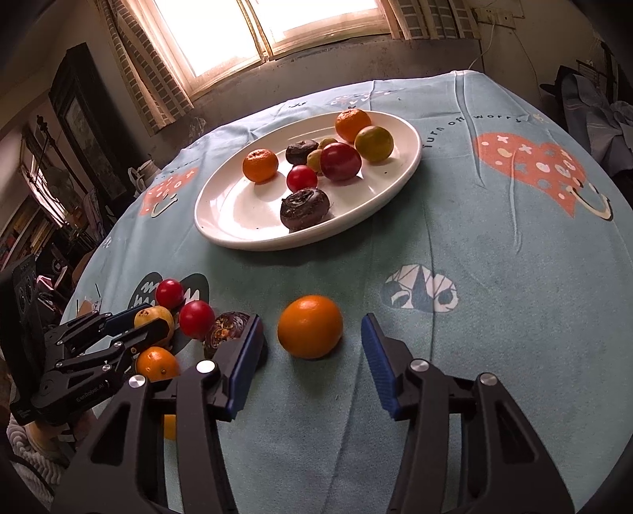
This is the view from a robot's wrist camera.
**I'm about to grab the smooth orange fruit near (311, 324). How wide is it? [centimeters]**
From the image, the width of the smooth orange fruit near (311, 324) is estimated at 3.5 cm.

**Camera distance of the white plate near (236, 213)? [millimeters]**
The camera sees the white plate near (236, 213) at a depth of 259 mm.

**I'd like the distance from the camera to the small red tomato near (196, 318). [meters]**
The distance from the camera to the small red tomato near (196, 318) is 0.164 m.

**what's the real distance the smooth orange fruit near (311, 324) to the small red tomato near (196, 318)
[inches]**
Going straight from the smooth orange fruit near (311, 324) to the small red tomato near (196, 318) covers 3.8 in.

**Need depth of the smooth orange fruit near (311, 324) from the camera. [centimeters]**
The estimated depth of the smooth orange fruit near (311, 324) from the camera is 12.1 cm.

